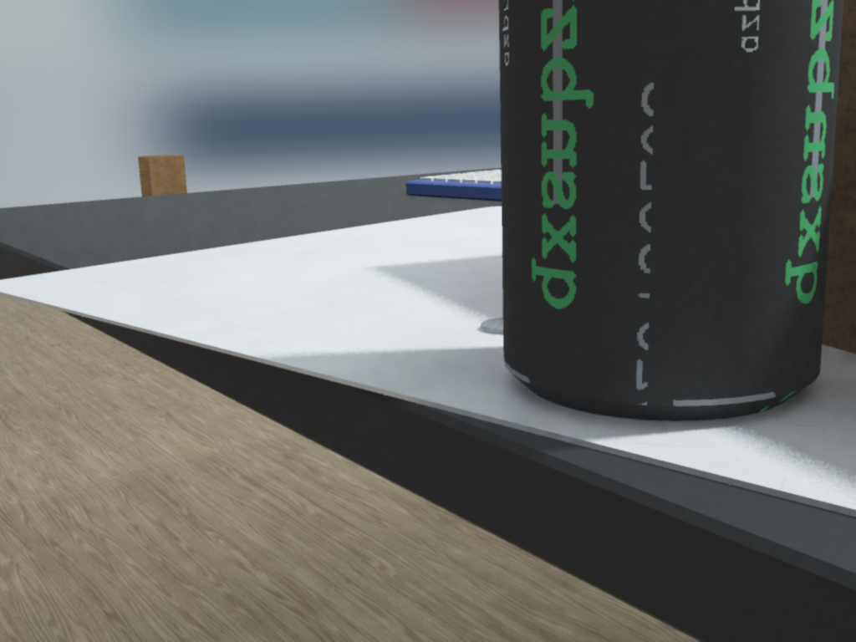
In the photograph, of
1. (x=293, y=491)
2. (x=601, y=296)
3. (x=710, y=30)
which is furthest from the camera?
(x=293, y=491)

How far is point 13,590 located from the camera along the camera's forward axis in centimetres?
156.8

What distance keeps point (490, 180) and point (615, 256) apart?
0.62 m

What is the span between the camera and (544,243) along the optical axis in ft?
0.80

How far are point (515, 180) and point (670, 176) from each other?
0.147 feet

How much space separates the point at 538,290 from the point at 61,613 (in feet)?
4.78

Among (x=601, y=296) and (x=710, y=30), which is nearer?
(x=710, y=30)

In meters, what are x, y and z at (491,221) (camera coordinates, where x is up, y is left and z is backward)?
(0.071, -0.046, -0.677)

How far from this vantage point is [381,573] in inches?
62.43

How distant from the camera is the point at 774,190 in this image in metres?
0.23

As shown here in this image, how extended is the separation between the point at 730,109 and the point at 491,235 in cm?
38.4

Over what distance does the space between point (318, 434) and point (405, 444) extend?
53mm

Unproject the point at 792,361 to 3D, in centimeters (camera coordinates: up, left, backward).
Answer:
(-1.0, -9.3, -24.1)

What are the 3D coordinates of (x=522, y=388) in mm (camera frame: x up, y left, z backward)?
(-20, -27, -275)

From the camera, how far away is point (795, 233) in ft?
0.76

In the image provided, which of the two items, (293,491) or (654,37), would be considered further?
(293,491)

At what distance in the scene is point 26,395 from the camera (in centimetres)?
267.6

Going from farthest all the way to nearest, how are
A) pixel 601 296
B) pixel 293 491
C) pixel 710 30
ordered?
pixel 293 491
pixel 601 296
pixel 710 30

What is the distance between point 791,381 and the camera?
24.2 cm

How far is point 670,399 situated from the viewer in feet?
0.77

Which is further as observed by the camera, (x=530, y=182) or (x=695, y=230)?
(x=530, y=182)

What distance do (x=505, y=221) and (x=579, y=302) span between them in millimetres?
38

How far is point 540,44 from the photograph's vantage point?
0.23m
